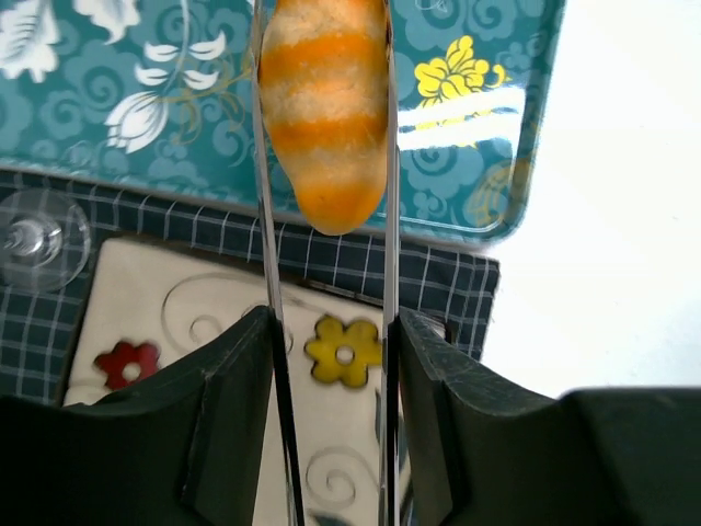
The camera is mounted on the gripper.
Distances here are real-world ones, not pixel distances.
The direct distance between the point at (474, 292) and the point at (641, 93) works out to 15 centimetres.
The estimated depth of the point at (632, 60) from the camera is 25 centimetres.
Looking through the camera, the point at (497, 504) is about 6 centimetres away.
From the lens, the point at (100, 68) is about 26 centimetres away.
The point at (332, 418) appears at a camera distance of 25 centimetres.
